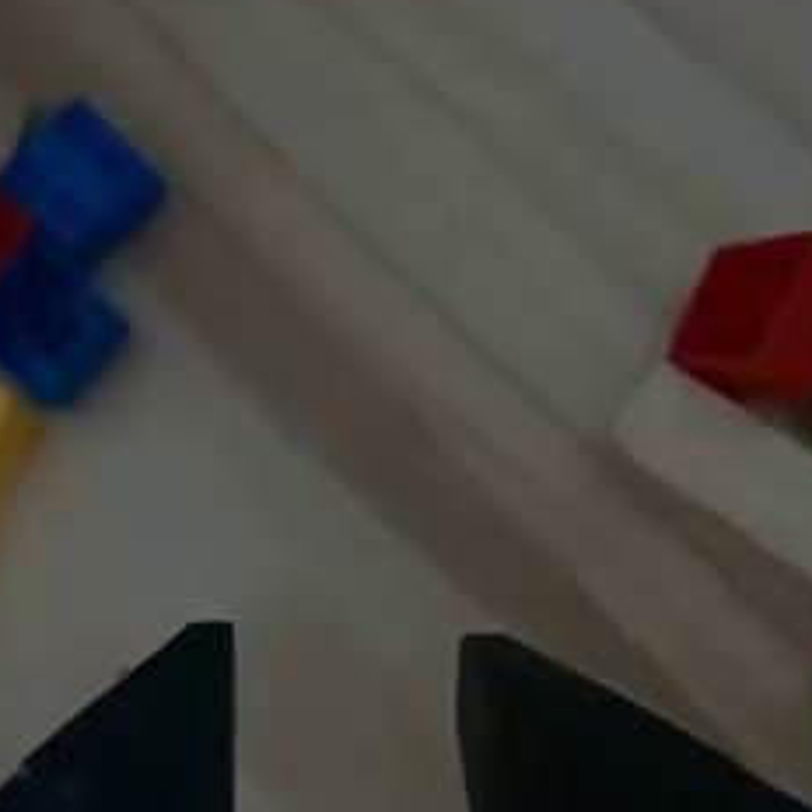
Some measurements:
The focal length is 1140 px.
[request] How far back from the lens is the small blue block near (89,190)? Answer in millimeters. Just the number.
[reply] 301
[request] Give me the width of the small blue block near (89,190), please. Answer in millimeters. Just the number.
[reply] 39
